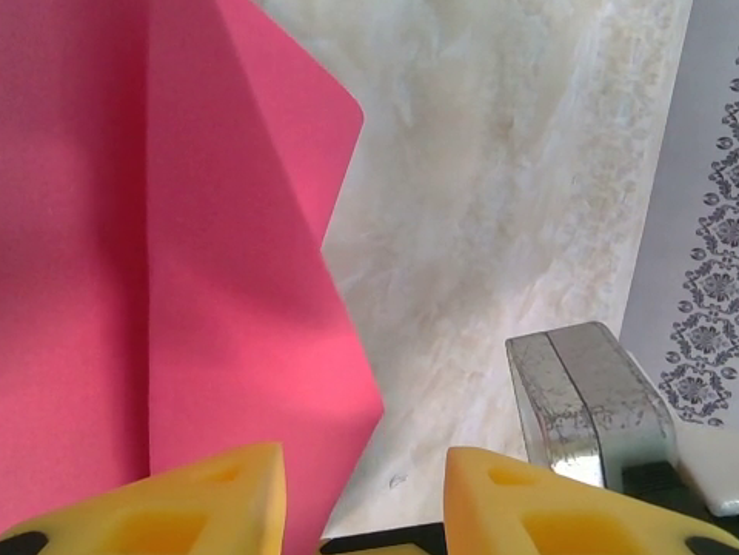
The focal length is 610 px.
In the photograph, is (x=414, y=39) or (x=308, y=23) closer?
(x=308, y=23)

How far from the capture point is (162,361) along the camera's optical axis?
0.427 feet

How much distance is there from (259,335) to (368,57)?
82 millimetres

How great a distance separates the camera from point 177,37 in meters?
0.110

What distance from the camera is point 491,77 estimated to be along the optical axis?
0.766 ft

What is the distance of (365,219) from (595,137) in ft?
0.806

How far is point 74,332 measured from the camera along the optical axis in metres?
0.113

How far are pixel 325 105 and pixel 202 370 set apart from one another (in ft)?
0.239

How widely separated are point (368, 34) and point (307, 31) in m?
0.026

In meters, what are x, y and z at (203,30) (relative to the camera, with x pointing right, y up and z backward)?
(-0.032, 0.047, -0.113)

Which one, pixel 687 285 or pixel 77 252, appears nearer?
pixel 77 252

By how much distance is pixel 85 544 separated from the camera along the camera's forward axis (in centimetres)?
6.3

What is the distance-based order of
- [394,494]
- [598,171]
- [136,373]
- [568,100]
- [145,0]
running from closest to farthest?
[145,0] < [136,373] < [394,494] < [568,100] < [598,171]

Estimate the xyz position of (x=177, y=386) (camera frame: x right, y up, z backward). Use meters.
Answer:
(-0.042, -0.024, -0.134)

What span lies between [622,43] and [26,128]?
0.374 metres

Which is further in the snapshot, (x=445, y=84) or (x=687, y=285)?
(x=687, y=285)

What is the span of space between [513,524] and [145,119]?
0.308 ft

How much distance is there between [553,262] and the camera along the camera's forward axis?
0.363 metres

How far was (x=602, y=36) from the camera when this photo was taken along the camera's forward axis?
33.6 centimetres

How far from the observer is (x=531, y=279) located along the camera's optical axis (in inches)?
13.20

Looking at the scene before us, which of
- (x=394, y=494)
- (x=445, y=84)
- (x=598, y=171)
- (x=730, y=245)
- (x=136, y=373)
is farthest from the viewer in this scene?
(x=730, y=245)

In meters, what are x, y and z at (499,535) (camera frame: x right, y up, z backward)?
(0.014, -0.027, -0.065)

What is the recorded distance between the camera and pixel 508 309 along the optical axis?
31.4 cm
